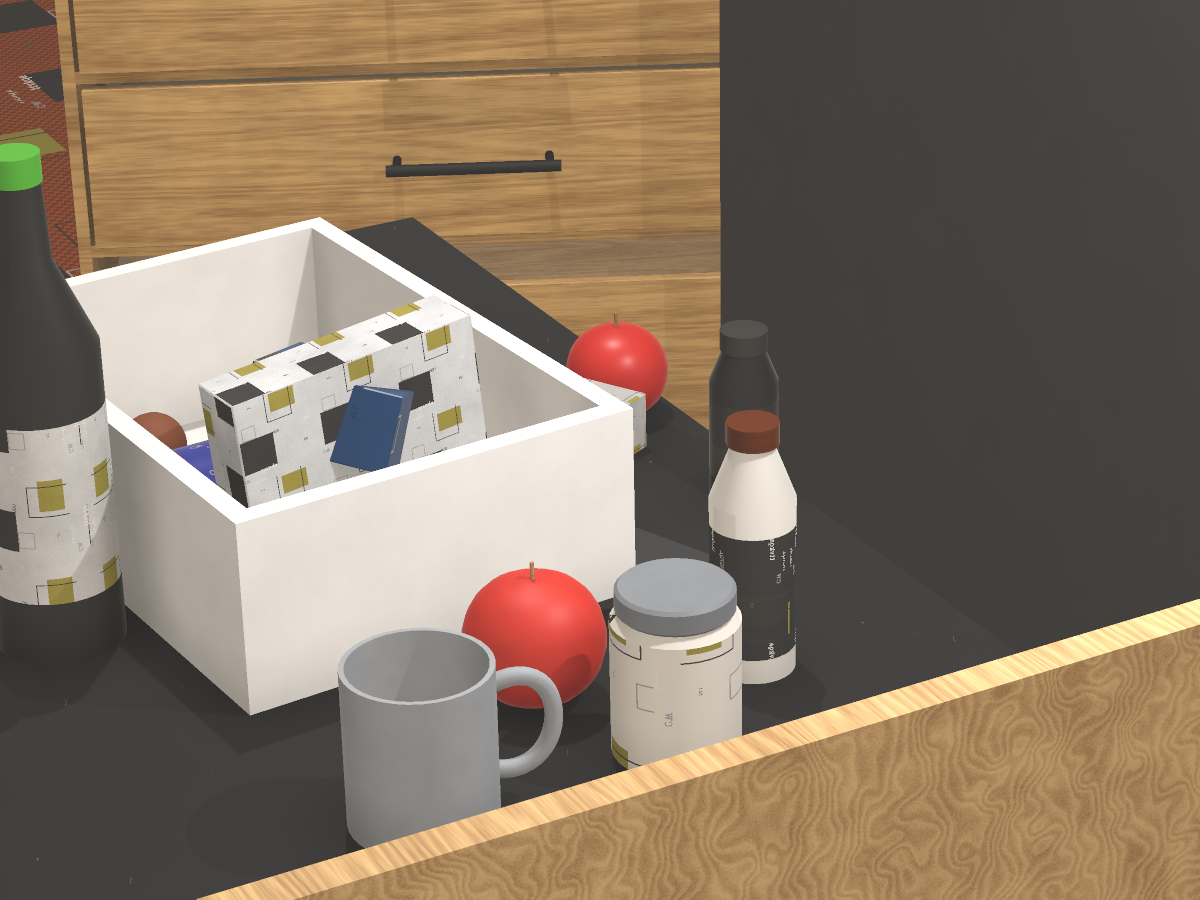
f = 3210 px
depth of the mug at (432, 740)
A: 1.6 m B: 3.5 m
A
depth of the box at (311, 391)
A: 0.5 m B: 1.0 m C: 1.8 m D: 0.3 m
C
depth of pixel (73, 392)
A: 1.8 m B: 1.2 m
A
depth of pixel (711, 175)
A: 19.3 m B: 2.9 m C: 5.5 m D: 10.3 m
B
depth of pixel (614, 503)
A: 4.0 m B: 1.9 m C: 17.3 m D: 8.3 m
B
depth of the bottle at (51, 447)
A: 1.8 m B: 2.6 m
A
